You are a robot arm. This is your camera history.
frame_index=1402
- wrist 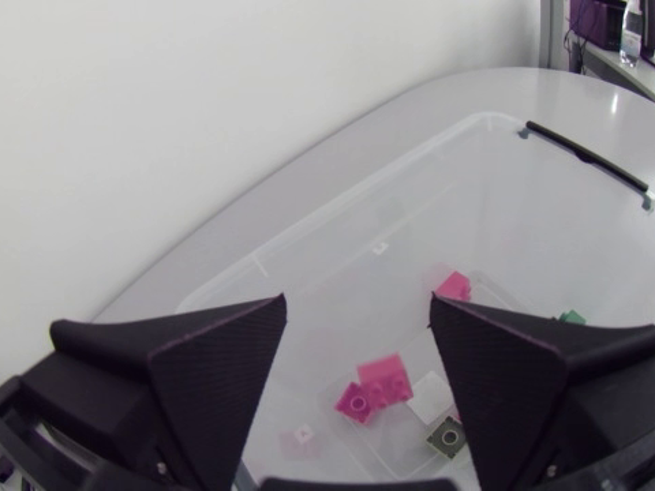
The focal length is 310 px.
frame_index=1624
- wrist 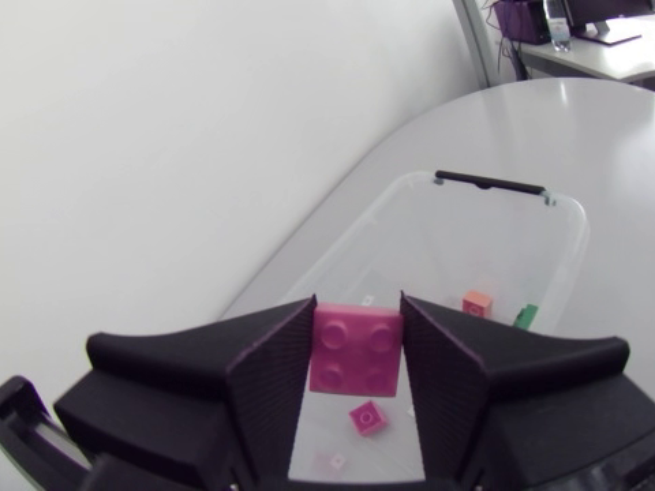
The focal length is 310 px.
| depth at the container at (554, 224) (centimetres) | 19.7 |
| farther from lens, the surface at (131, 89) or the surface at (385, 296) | surface at (131, 89) |
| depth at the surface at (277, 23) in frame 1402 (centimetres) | 39.9 |
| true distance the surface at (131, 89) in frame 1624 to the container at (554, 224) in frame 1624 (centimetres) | 59.6 |
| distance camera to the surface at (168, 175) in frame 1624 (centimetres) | 47.7 |
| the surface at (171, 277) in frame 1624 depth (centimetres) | 51.5 |
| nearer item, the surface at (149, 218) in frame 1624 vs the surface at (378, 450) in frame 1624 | surface at (378, 450) in frame 1624 |
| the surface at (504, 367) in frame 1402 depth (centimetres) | 5.1 |
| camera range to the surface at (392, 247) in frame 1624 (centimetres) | 31.1 |
